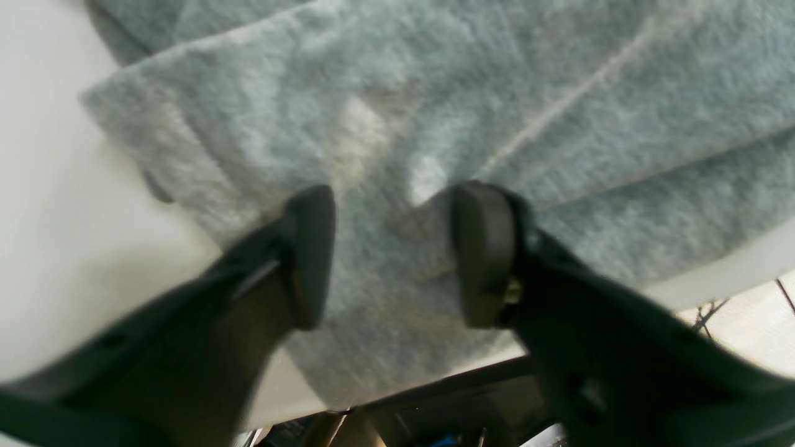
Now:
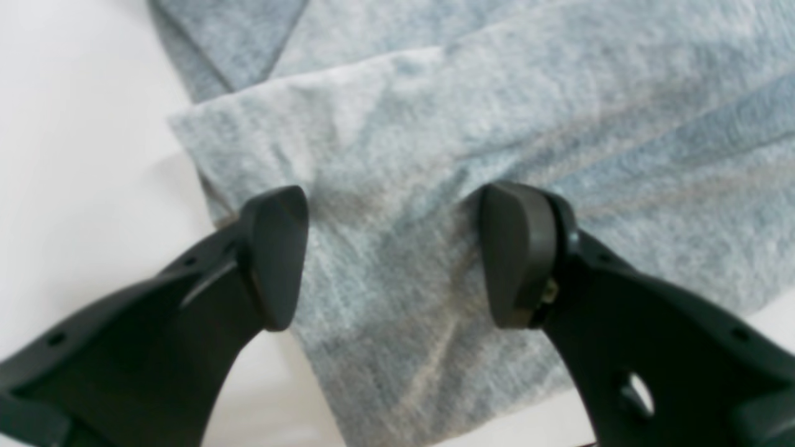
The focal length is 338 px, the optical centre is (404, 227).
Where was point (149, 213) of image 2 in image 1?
[113, 185]
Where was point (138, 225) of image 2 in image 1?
[105, 197]
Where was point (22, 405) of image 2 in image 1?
on the gripper
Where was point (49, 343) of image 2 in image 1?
on the gripper
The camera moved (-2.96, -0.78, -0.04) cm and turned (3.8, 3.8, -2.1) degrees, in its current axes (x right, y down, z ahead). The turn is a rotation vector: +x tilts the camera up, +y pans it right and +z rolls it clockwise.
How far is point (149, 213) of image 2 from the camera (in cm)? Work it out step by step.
In image 1: (113, 185)
Lens distortion: small
Corrected for the turn = (113, 185) rotated by (-3.8, -3.8, 2.1) degrees = (75, 194)
Shift in x = 75 - 149 = -74 px
Pixels from centre = 75 - 404 = -329 px
Depth = (focal length * move right - pixels from centre * move ahead) / shift = (338 * (-2.96) - (-329) * (-0.04)) / (-74) = (-1000.48 - 13.16) / (-74) = -1013.64 / (-74) = 13.7 cm
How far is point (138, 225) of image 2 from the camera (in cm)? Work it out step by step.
In image 1: (105, 197)
Lens distortion: small
Corrected for the turn = (105, 197) rotated by (-3.8, -3.8, 2.1) degrees = (65, 206)
Shift in x = 65 - 138 = -73 px
Pixels from centre = 65 - 404 = -339 px
Depth = (focal length * move right - pixels from centre * move ahead) / shift = (338 * (-2.96) - (-339) * (-0.04)) / (-73) = (-1000.48 - 13.56) / (-73) = -1014.04 / (-73) = 13.9 cm
